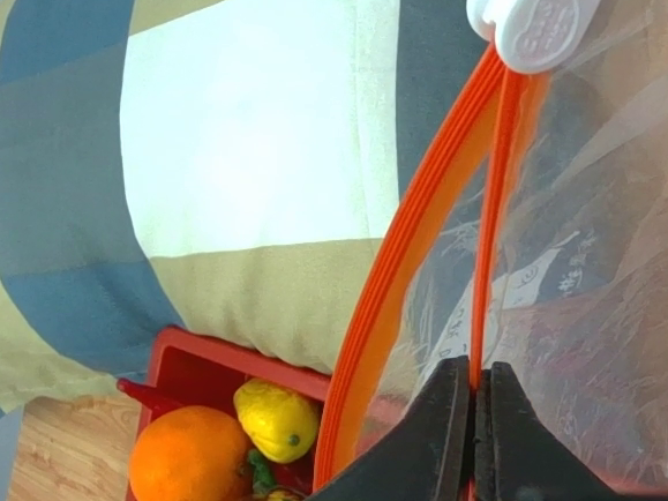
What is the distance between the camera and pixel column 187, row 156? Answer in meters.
It's about 0.444m away.
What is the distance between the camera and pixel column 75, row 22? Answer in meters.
Estimated at 0.535m.
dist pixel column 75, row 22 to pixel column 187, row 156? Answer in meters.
About 0.158m.
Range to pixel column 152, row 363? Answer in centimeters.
Somewhere near 56.3cm.
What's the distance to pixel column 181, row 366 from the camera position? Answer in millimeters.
About 553mm from the camera.
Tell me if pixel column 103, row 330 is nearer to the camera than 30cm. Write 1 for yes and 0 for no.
0
